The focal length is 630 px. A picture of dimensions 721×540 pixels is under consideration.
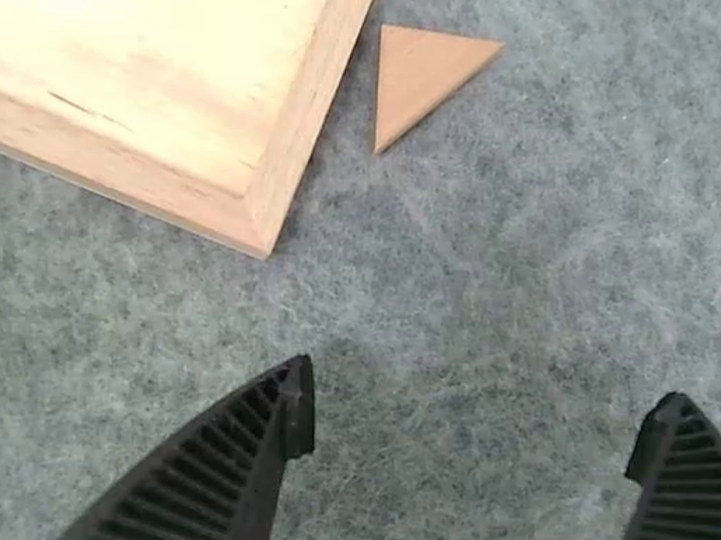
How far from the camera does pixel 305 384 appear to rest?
4.85 inches

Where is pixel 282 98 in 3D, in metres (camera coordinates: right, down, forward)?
(-0.020, -0.043, 0.160)

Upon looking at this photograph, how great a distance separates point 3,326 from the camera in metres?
0.14

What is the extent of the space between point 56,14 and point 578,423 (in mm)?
168

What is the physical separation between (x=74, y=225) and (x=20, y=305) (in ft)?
0.07

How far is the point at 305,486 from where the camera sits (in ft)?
0.50

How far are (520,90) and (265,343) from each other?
0.343 feet

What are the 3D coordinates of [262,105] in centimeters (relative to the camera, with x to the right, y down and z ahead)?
(-2.5, -4.1, 15.9)

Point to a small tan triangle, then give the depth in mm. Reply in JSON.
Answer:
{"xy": [420, 74], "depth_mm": 170}

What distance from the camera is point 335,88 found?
0.16m

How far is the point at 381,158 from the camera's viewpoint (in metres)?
0.17

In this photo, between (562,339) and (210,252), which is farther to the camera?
(562,339)

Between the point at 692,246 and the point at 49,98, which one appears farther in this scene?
the point at 692,246

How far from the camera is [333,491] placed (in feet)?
0.50

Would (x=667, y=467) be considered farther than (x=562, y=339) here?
No

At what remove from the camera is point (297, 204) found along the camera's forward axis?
162 millimetres

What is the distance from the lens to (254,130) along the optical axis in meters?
0.16

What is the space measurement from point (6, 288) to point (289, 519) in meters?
0.08
